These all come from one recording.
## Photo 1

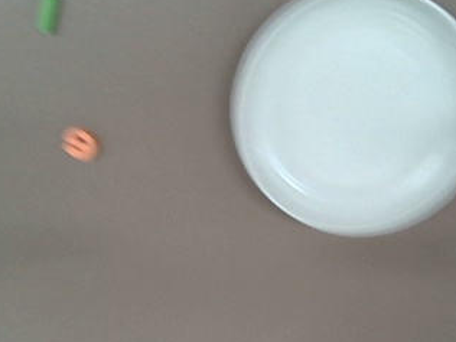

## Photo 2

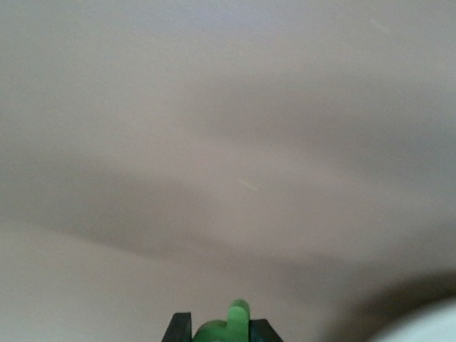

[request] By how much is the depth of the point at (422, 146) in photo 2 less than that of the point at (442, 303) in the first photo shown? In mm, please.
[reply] 307 mm
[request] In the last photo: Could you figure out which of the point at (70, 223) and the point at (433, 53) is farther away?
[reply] The point at (70, 223)
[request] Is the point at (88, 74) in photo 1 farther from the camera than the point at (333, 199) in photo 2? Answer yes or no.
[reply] Yes
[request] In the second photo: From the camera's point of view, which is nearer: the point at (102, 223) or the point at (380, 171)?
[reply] The point at (380, 171)
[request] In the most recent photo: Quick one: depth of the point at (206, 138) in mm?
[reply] Roughly 213 mm
